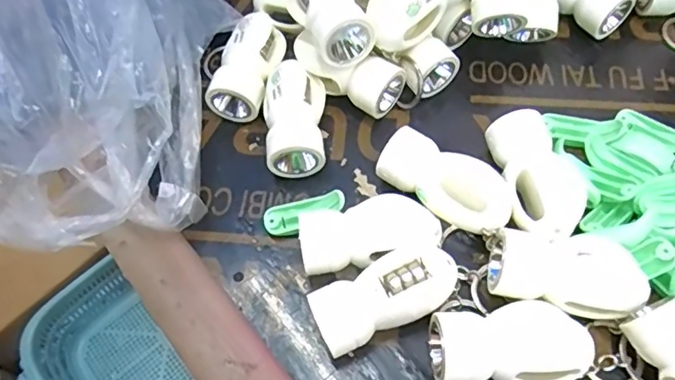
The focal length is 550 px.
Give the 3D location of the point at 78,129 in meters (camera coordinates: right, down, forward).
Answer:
(-0.101, -0.024, 0.214)

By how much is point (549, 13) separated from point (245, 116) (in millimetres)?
183

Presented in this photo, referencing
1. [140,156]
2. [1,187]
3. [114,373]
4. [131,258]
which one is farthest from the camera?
[114,373]

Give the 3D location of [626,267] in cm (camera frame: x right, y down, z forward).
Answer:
(13.0, 3.5, 24.7)

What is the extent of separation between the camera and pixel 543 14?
0.313 meters

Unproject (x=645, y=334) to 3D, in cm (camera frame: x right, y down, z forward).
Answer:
(12.7, 6.0, 22.7)

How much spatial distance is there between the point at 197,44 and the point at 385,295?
0.161 meters

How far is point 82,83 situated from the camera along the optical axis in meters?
0.224

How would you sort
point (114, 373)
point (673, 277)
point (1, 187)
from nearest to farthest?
point (1, 187) < point (673, 277) < point (114, 373)

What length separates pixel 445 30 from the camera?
315 mm

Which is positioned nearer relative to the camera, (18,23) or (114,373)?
(18,23)

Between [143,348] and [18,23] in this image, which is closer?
[18,23]

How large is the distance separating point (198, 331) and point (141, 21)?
0.467 ft

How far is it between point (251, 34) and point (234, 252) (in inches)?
4.87

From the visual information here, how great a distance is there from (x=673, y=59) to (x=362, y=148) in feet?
0.631

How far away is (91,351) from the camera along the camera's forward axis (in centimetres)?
83.7

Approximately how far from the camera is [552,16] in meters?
0.315

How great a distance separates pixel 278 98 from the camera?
29.0 centimetres

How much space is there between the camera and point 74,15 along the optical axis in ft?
0.822

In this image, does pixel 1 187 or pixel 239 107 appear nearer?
pixel 1 187

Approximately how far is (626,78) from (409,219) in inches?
6.50

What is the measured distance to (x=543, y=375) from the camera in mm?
226

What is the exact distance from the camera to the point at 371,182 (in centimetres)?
29.5
